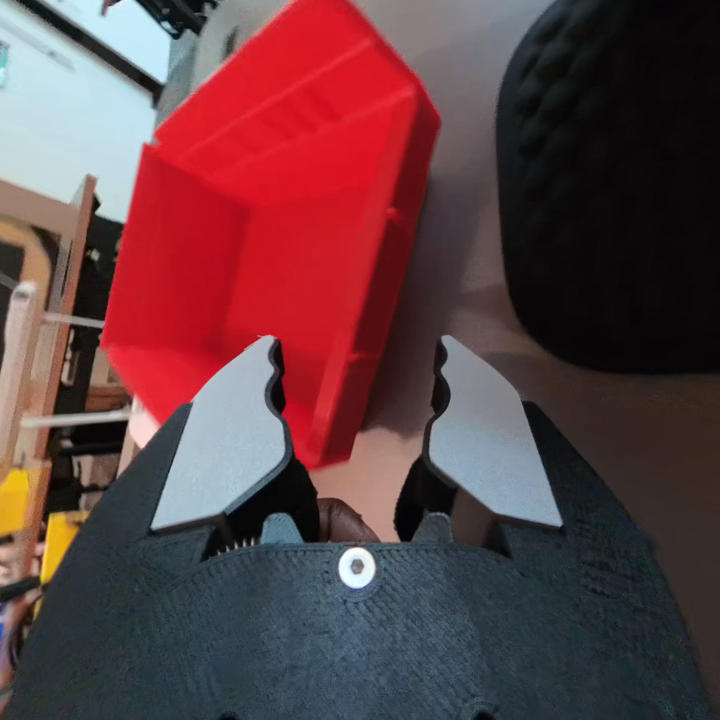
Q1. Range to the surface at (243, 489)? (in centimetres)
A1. about 6.5 cm

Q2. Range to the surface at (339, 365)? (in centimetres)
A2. about 15.4 cm

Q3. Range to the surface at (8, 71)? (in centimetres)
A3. about 291.3 cm

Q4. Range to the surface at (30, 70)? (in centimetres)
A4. about 301.5 cm

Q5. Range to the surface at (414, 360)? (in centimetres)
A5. about 19.0 cm

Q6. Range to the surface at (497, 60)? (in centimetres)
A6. about 17.7 cm

